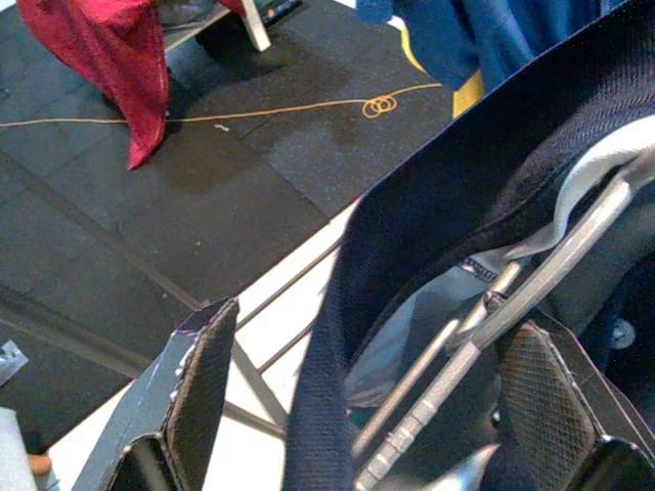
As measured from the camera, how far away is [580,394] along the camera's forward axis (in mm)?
71

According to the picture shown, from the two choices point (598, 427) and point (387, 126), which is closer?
point (598, 427)

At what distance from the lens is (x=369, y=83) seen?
1089 mm

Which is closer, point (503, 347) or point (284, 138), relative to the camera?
point (503, 347)

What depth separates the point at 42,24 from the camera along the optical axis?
1019 millimetres

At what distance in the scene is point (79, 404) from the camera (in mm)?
854

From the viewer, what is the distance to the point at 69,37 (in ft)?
3.234

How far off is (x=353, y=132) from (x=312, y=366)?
97.8 centimetres

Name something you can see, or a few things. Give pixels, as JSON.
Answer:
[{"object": "navy collar", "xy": [409, 236]}]

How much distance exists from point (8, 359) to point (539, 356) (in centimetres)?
115.4

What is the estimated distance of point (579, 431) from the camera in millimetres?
69

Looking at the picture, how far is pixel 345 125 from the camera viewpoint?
1036 mm

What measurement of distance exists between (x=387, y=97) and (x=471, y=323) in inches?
40.78

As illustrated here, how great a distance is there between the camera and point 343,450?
0.075 metres

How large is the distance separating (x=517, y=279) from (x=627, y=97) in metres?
0.049

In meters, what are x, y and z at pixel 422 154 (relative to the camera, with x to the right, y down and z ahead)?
(0.025, -0.025, 0.112)

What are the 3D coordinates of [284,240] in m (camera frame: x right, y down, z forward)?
(-0.103, -0.011, 0.919)
